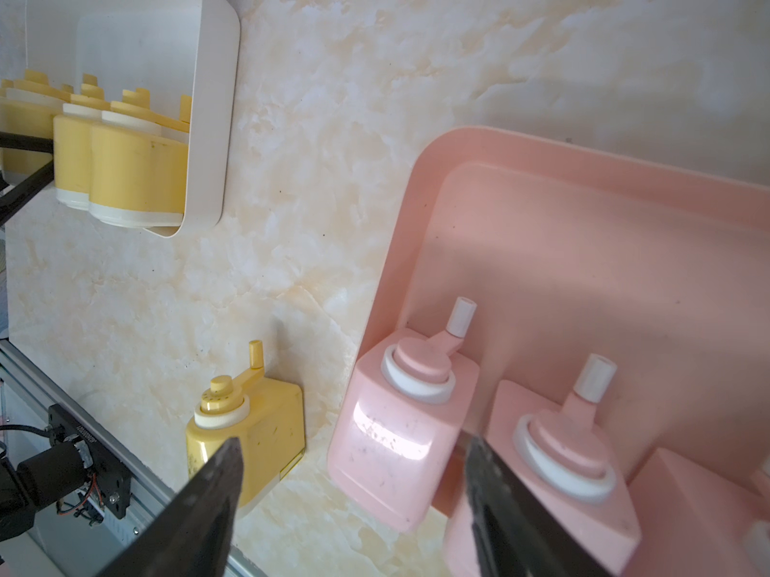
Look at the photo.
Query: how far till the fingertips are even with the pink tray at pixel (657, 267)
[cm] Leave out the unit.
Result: 7.9
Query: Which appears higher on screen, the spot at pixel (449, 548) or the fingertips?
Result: the fingertips
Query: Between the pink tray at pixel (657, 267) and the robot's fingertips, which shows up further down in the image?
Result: the robot's fingertips
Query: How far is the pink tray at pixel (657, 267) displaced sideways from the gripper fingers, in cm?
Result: right: 14.5
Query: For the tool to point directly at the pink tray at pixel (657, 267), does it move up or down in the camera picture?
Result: up
